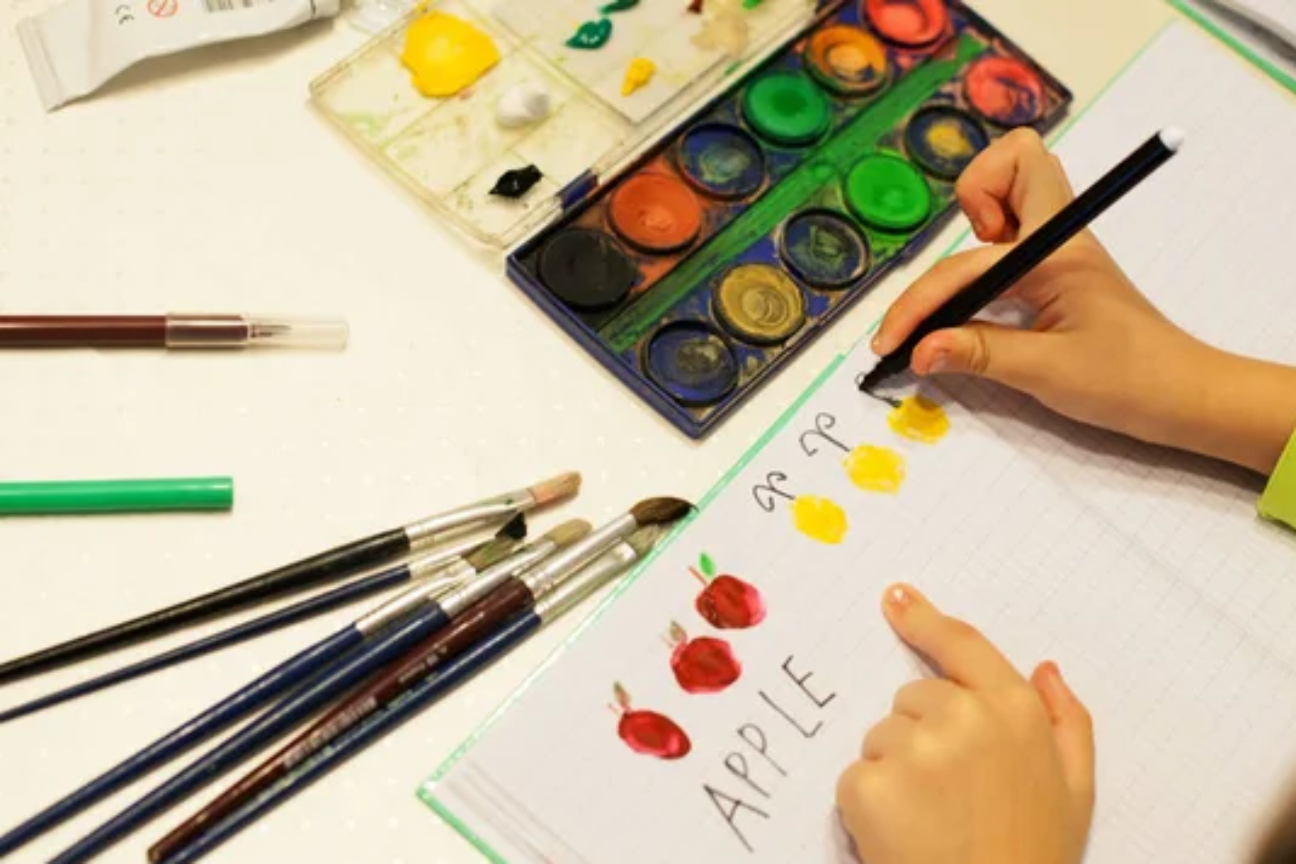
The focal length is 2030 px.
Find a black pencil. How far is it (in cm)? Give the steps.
Position in the image: (1032, 251)
Opposite edges: (860, 387), (1180, 132)
Apparent size = √((1180 − 860)² + (387 − 132)²) = 409 px
Actual size ≈ 10.4 cm
Depth = focal length × actual size ÷ apparent size = 2030 × 10.4 ÷ 409 = 51.6 cm
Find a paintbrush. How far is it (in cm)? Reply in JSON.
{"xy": [263, 731], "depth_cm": 50.0}
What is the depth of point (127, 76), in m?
0.592
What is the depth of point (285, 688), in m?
0.508
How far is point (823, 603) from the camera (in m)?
0.532
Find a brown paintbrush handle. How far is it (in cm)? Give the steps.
Position in the image: (353, 712)
Opposite edges: (149, 857), (523, 586)
Apparent size = √((523 − 149)² + (857 − 586)²) = 462 px
Actual size ≈ 11.5 cm
Depth = focal length × actual size ÷ apparent size = 2030 × 11.5 ÷ 462 = 50.5 cm
